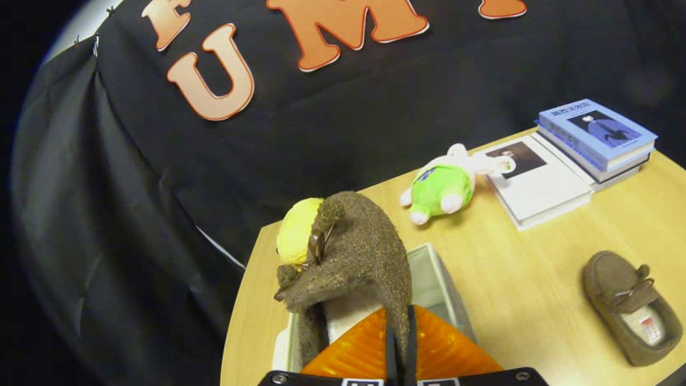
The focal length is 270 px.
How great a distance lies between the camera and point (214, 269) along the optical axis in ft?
2.928

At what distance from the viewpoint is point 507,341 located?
25.8 cm

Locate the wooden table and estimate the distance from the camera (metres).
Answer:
(527,283), 0.311 metres

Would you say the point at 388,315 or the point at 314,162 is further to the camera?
the point at 314,162

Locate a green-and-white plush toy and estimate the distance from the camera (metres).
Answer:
(444,185), 0.439 metres

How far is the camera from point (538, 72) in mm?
546

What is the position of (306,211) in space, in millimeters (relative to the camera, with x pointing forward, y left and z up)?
(577, 80, -45)

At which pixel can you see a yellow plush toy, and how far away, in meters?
[298,232], 0.552 meters

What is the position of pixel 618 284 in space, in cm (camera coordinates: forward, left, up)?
(17.4, -31.8, -13.0)

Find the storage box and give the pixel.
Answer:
(440, 292)

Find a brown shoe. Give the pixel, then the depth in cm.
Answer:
[616,285], 17.6 cm

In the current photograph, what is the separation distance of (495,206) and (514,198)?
0.053 meters

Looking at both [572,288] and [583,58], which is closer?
[572,288]

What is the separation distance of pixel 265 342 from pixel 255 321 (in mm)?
76

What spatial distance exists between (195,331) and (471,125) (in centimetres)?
117.9

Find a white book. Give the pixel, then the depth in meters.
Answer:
(539, 188), 0.398 meters

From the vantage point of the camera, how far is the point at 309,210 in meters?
0.576

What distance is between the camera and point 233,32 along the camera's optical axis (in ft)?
1.866

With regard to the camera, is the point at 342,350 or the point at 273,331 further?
the point at 273,331

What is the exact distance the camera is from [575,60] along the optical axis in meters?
0.484

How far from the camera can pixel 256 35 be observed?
22.67 inches

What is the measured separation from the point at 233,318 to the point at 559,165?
33.22 inches

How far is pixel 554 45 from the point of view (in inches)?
18.83
